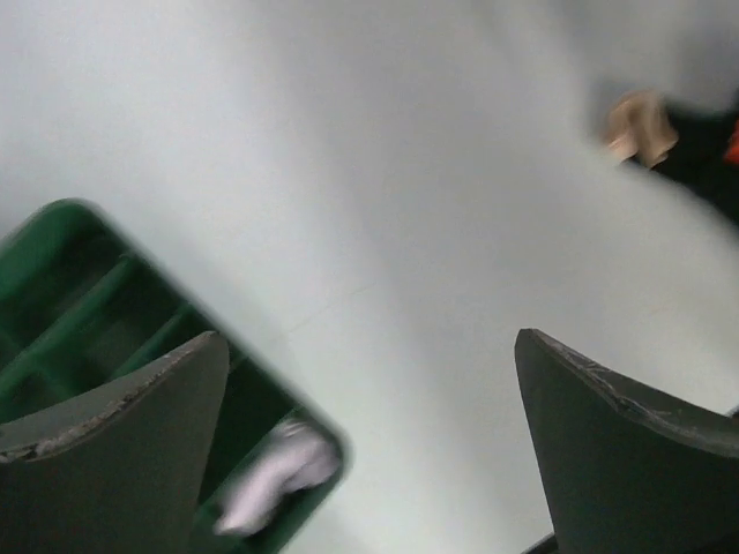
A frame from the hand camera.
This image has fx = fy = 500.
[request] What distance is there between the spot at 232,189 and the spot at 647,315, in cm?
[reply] About 46.5 cm.
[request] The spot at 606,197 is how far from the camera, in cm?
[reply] 55.5 cm or so.
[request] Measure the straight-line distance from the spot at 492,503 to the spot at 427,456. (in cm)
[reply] Approximately 8.4 cm.
